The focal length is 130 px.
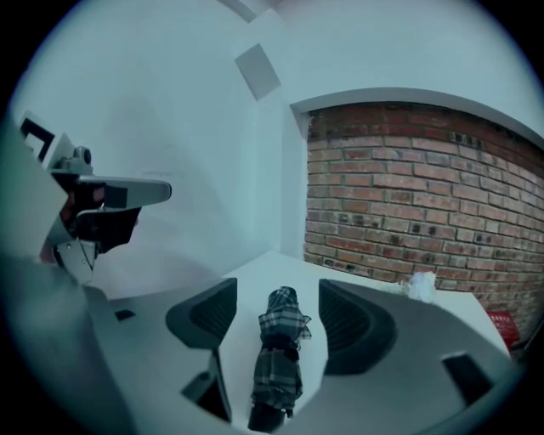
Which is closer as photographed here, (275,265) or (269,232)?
(275,265)

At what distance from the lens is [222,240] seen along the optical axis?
1.545ft

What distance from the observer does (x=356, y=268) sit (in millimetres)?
534

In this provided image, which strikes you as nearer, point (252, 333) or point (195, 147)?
point (252, 333)

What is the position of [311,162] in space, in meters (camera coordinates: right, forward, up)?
(0.180, 0.608, 0.272)

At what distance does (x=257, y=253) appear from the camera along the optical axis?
0.600 meters

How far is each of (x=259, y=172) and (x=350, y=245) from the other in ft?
1.757

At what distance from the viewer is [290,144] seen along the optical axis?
1.661 feet

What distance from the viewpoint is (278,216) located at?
0.511 m

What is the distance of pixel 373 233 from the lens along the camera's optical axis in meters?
0.482

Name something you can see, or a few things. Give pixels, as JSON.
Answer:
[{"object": "umbrella", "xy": [280, 356]}]

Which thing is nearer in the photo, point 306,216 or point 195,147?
point 195,147

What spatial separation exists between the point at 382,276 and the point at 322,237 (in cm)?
35.3

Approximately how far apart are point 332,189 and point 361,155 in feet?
0.666

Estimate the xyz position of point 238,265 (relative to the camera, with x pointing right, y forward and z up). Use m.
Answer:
(-0.169, 0.546, -0.221)

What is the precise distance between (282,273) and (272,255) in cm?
12.6

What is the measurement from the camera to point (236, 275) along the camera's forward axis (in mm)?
361

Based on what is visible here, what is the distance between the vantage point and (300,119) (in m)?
0.551
